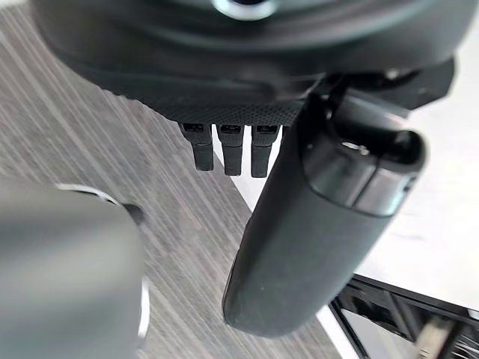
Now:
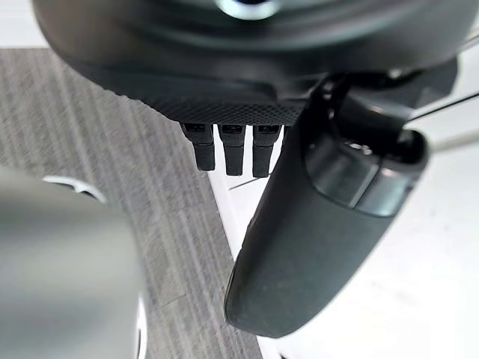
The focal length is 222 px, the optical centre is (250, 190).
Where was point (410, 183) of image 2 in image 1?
on the gripper
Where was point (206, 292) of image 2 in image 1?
[220, 223]
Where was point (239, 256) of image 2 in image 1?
on the gripper
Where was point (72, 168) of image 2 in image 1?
[56, 134]
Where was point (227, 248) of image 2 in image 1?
[229, 181]
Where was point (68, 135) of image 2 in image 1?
[39, 102]
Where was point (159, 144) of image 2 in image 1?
hidden
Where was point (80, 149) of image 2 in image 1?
[56, 114]
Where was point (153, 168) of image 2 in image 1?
[133, 118]
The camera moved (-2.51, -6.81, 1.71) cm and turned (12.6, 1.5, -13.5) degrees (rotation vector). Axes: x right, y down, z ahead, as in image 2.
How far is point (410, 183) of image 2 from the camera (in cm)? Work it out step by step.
In image 1: it moves with the camera, so can't triangulate
Estimated depth ≈ 4.4 cm
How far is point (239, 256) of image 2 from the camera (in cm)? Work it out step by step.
In image 1: it moves with the camera, so can't triangulate
Estimated depth ≈ 6.6 cm
